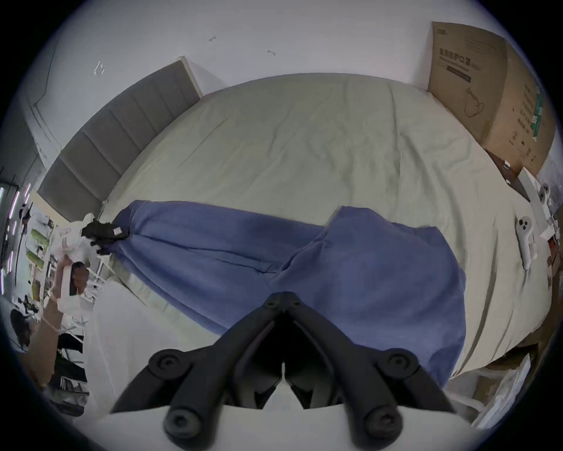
Does the gap between the lens and the spot at pixel (232, 218) exceed 20 centimetres?
a) No b) Yes
b) Yes
Estimate how far the spot at pixel (199, 177) lies from the spot at pixel (172, 303) in the physical scene.
a) 25.0 centimetres b) 14.9 centimetres c) 8.9 centimetres d) 5.3 centimetres
a) 25.0 centimetres
The spot at pixel (239, 183) is how far from the camera?
a) 42.4 centimetres b) 28.0 centimetres c) 18.4 centimetres d) 12.1 centimetres
b) 28.0 centimetres
distance the spot at pixel (403, 346) and the spot at pixel (196, 266)
a) 26.1 centimetres b) 13.8 centimetres c) 49.3 centimetres
a) 26.1 centimetres
At what distance from the camera does the spot at pixel (196, 266) appear?
a) 31.6 centimetres b) 12.0 centimetres c) 19.5 centimetres
c) 19.5 centimetres
